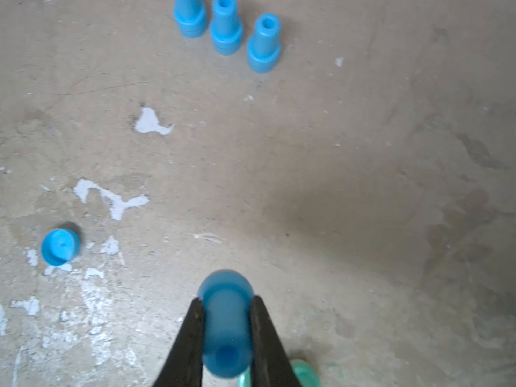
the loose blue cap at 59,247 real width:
3.1 cm
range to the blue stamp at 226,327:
7.9 cm
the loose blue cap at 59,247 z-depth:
18.6 cm
